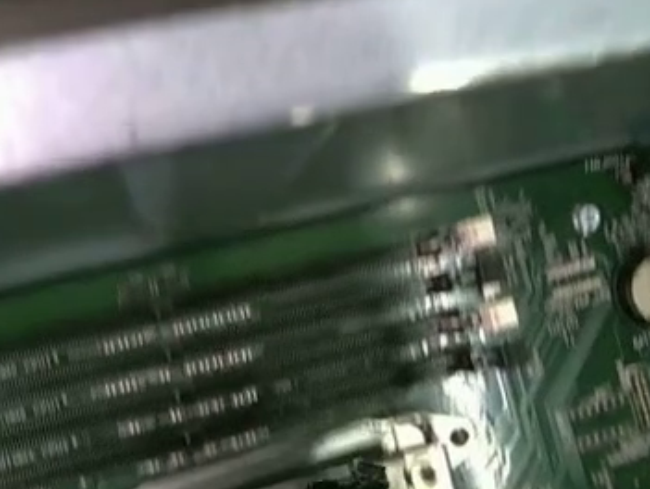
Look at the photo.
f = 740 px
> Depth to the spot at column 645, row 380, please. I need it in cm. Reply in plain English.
In this image, the depth of the spot at column 645, row 380 is roughly 20.8 cm.
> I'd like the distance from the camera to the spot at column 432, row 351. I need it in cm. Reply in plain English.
The distance from the camera to the spot at column 432, row 351 is 19.3 cm.
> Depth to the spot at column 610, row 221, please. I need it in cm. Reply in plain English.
Seen from the camera, the spot at column 610, row 221 lies at a depth of 21.1 cm.
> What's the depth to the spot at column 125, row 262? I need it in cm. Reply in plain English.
From the viewpoint of this photo, the spot at column 125, row 262 is 18.1 cm away.
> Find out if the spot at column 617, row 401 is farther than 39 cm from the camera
no
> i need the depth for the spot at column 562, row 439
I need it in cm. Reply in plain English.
The range from the camera to the spot at column 562, row 439 is 20.1 cm.
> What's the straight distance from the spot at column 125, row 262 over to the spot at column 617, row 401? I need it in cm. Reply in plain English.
From the spot at column 125, row 262 to the spot at column 617, row 401 it is 13.8 cm.
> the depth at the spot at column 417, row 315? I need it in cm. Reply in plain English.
Seen from the camera, the spot at column 417, row 315 lies at a depth of 19.3 cm.
